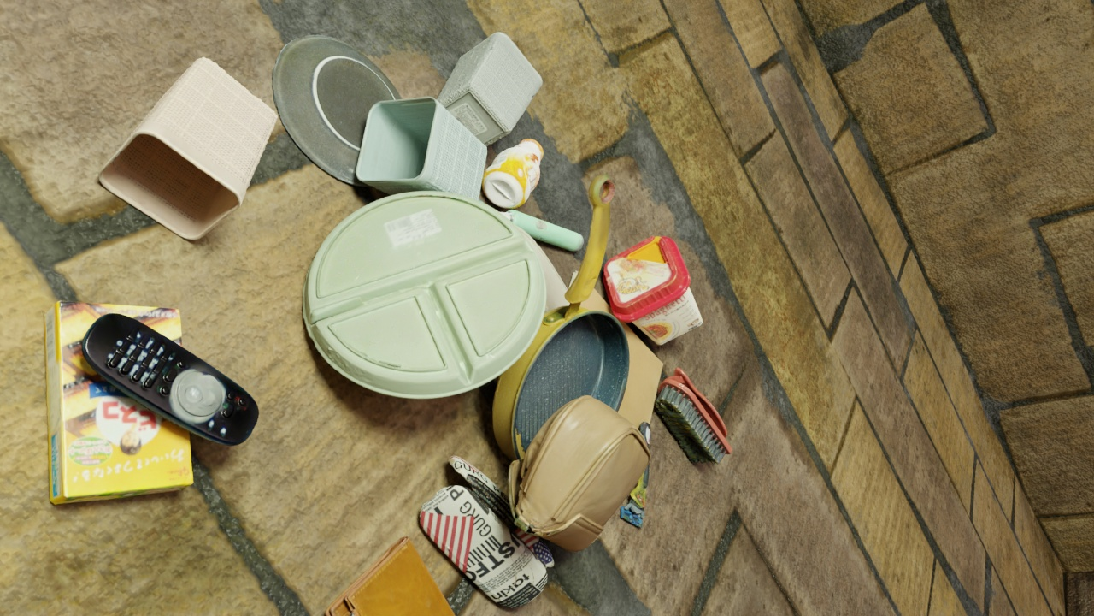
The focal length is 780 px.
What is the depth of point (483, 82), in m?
0.932
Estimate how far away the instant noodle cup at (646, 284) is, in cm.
111.8
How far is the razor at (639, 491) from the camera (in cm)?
103.4
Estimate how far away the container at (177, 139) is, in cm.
65.3
